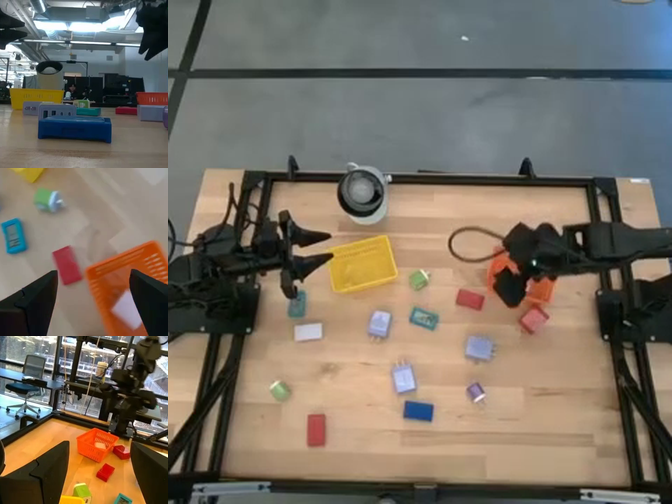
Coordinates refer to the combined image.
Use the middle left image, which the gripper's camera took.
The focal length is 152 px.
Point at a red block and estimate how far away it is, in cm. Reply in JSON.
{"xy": [67, 264], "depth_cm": 25.8}
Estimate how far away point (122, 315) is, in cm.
21.3
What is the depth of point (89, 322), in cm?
24.8
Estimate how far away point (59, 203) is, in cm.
28.8
